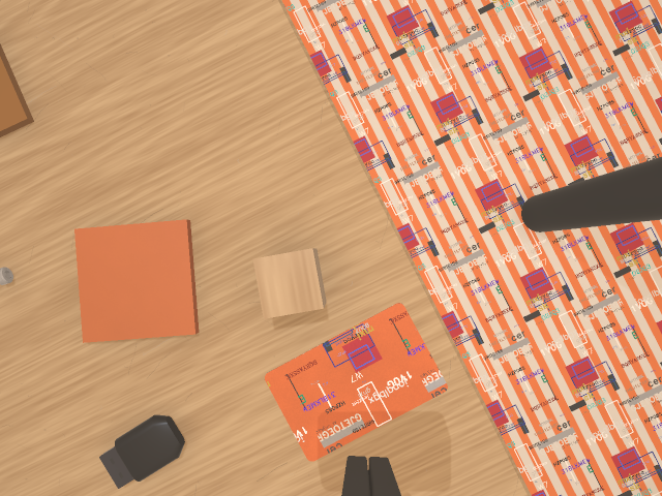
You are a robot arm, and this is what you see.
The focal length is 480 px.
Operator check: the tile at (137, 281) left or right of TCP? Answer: left
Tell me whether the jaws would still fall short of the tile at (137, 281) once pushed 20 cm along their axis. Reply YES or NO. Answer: NO
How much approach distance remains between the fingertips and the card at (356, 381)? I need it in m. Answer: 0.098 m
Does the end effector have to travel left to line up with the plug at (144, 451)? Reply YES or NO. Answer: YES
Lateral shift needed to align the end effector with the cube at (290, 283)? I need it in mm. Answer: left: 34 mm
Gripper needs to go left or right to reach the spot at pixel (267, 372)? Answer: left
